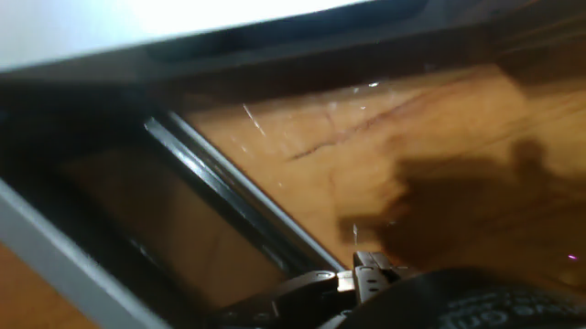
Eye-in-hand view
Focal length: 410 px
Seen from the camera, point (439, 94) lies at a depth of 42.7 centimeters.
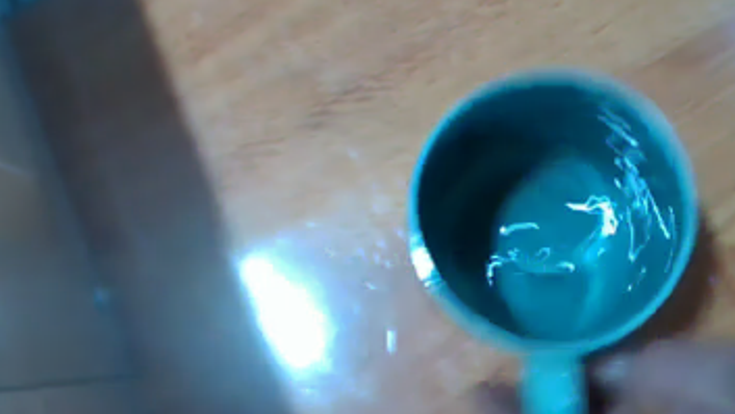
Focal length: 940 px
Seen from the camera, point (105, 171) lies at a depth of 40.1 centimeters.
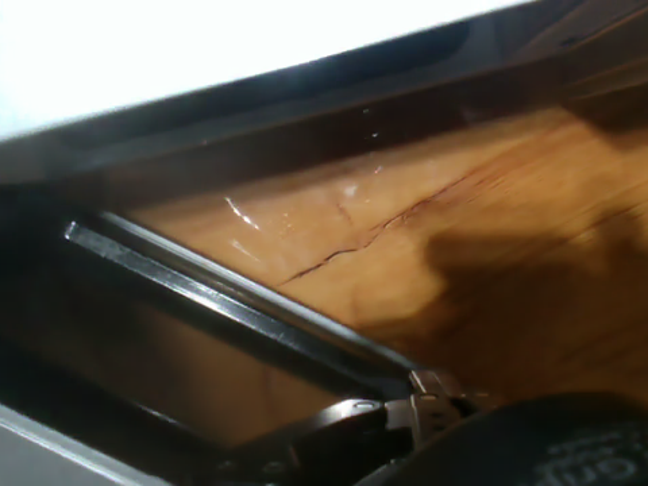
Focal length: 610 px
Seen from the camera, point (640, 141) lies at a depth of 42.0 centimeters.
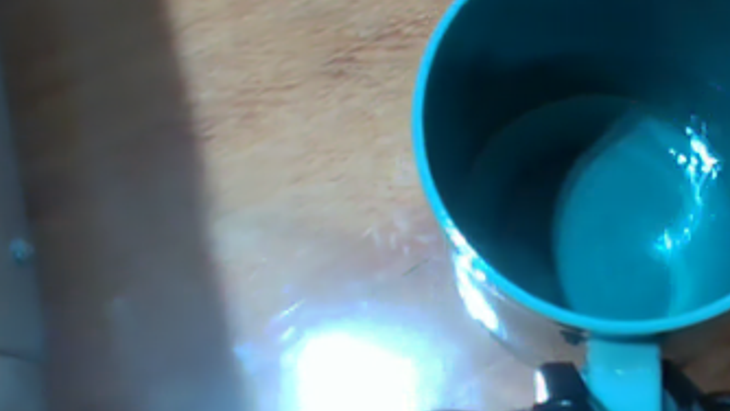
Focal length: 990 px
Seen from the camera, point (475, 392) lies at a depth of 29.0 centimeters.
